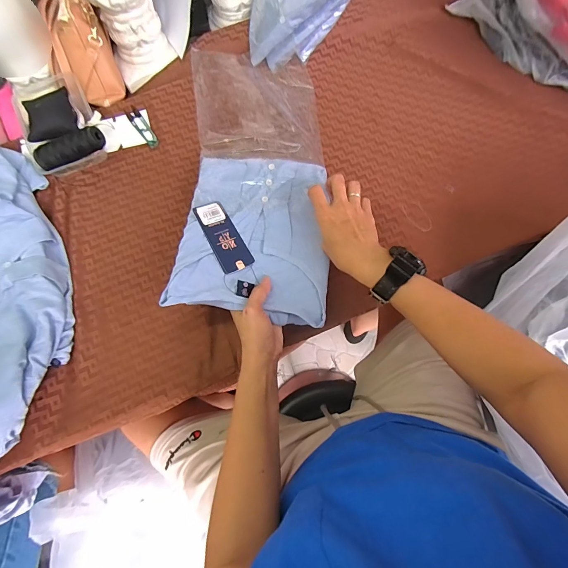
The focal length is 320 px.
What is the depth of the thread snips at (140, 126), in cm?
59.5
